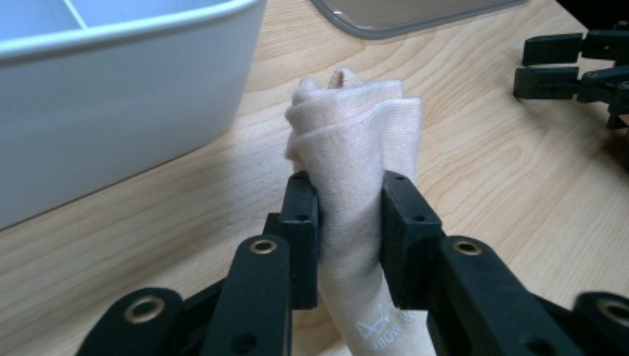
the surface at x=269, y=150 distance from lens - 16.3 cm.
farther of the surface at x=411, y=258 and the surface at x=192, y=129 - The surface at x=192, y=129.
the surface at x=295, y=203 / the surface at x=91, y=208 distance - 9.3 cm.
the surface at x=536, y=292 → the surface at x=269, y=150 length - 16.5 cm.
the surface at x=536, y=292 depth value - 17.6 cm.
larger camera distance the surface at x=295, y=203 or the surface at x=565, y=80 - The surface at x=565, y=80.
